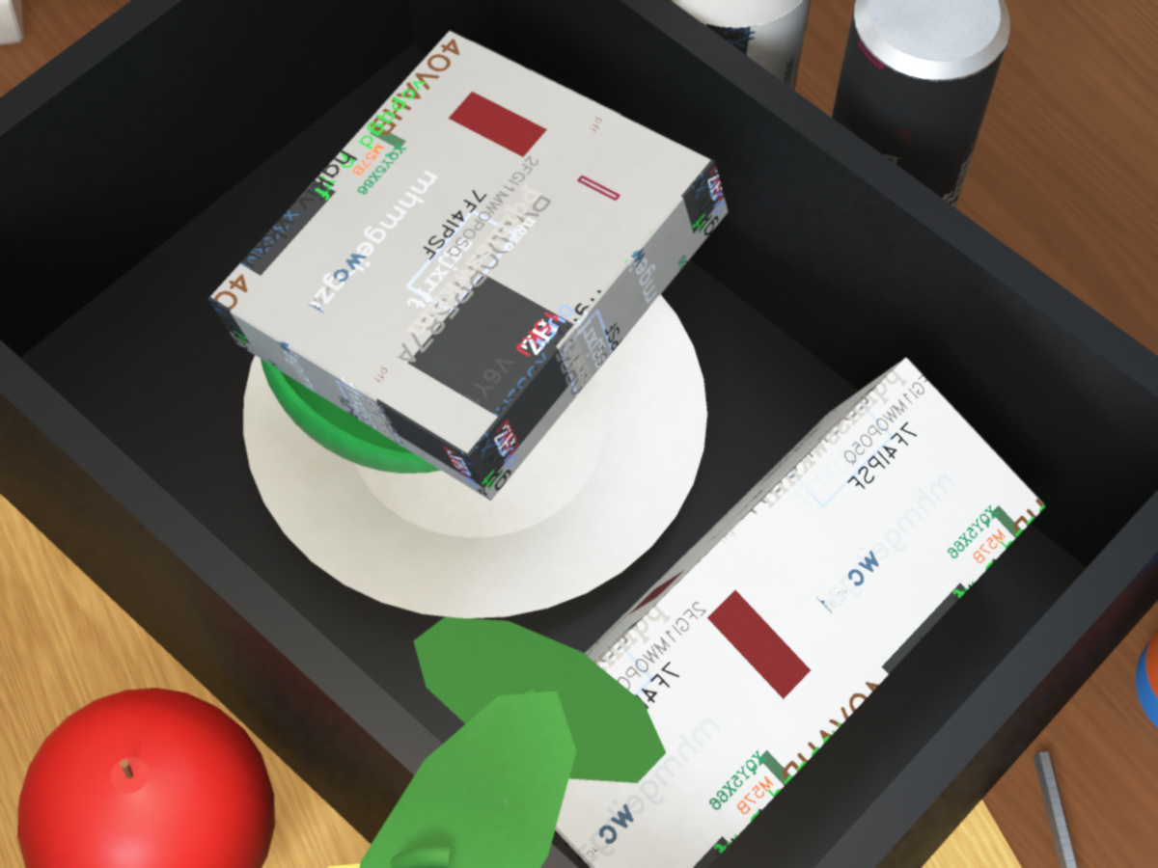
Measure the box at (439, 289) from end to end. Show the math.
True size ≈ 13.3 cm
Edge pixels: (342, 408), (594, 101)
Apparent size = √((594 - 342)² + (408 - 101)²) = 397 px
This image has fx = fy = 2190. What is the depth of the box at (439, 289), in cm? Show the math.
Distance = focal length × true size / apparent size = 2190 × 13.3 / 397 = 73.4 cm
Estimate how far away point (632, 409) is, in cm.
80.2
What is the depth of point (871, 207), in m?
0.730
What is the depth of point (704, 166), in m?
0.711
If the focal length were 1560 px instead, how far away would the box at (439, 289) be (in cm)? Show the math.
Distance = focal length × true size / apparent size = 1560 × 13.3 / 397 = 52.3 cm
